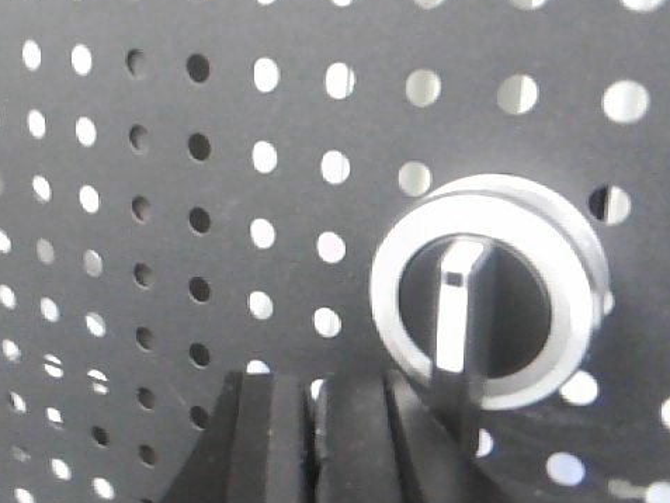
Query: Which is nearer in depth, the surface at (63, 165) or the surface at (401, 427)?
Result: Closer: the surface at (401, 427)
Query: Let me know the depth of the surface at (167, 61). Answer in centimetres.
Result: About 15.1cm from the camera.
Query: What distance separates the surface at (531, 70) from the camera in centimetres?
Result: 12.3cm.
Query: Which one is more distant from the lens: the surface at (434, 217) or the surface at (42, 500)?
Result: The surface at (42, 500), I'd say.
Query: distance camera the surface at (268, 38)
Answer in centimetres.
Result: 14.0cm from the camera.
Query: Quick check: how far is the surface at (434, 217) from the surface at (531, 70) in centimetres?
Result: 3.1cm
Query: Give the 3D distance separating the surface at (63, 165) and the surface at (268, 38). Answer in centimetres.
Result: Roughly 6.6cm in a straight line.
